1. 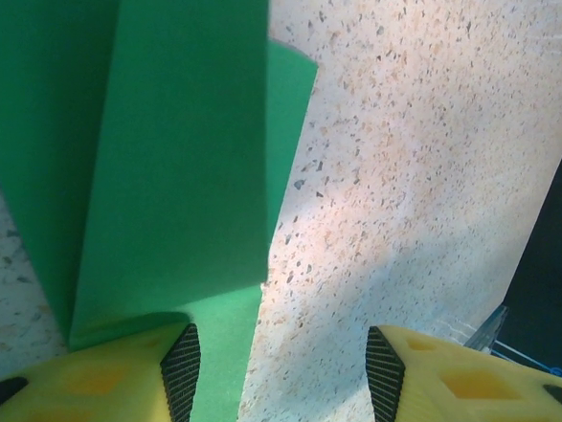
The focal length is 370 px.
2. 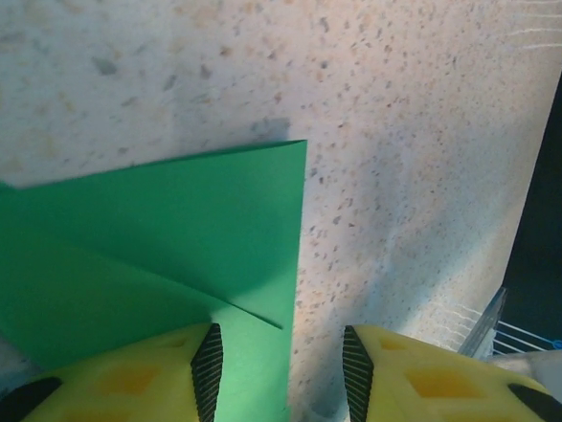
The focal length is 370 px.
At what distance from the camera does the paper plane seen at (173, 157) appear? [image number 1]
Maybe 8 cm.

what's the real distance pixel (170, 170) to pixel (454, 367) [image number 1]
About 7 cm apart.

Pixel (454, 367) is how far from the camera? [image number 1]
Depth: 7 cm.

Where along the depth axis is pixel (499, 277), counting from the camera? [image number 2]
About 53 cm from the camera.

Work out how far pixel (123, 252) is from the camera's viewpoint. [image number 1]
That's 8 cm.

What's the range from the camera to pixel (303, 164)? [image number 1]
The depth is 11 cm.

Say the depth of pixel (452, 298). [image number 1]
Its depth is about 31 cm.

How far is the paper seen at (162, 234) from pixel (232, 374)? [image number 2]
roughly 6 cm

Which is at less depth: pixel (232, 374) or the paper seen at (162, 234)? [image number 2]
The paper seen at (162, 234) is in front.

